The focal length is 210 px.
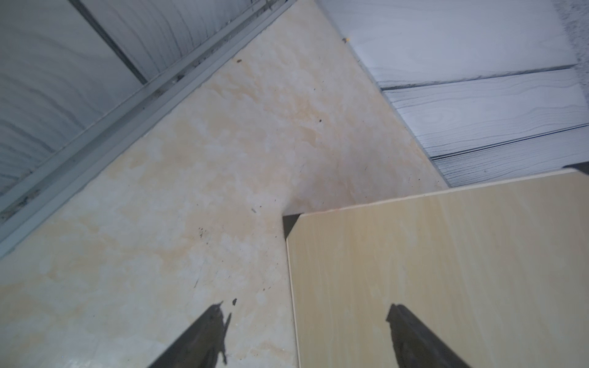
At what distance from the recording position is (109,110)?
0.695 feet

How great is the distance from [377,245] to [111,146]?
279 millimetres

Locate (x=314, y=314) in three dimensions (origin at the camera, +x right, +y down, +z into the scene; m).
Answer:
(0.016, 0.136, 0.249)

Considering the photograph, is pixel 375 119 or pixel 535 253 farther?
pixel 375 119

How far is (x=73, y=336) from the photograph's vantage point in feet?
0.573

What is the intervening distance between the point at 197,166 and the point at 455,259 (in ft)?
0.891

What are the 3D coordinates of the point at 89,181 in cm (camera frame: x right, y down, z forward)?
(-20.0, -1.2, 19.3)

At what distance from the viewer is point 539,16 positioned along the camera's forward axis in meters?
0.295

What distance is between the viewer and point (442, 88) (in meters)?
0.413

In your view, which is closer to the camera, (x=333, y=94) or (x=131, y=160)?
(x=131, y=160)

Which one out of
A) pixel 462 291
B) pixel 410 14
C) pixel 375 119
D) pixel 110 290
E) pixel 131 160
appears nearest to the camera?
pixel 462 291

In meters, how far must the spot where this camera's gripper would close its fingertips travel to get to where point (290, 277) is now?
0.195

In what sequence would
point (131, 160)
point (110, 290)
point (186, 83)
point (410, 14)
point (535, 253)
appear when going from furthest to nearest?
point (410, 14) > point (186, 83) > point (131, 160) > point (110, 290) > point (535, 253)

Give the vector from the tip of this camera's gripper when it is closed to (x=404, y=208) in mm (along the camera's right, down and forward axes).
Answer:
(93, -38, 91)

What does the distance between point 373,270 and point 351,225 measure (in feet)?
0.148

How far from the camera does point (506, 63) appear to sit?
351 millimetres

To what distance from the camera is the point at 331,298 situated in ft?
0.756

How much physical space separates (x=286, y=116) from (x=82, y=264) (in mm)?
280

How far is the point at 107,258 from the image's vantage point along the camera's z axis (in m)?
0.192

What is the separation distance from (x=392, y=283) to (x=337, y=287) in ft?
0.197

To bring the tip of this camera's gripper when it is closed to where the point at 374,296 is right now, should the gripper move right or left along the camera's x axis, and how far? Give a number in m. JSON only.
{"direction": "right", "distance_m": 0.070}

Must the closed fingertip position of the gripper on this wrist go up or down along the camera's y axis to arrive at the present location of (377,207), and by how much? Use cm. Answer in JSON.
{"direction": "up", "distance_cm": 3.8}

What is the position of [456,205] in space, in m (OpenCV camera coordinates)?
(0.124, 0.008, 0.165)

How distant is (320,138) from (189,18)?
0.747ft

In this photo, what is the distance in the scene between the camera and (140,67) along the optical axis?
0.227 m

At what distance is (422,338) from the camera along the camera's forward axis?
71 mm

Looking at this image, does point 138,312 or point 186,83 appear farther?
point 186,83
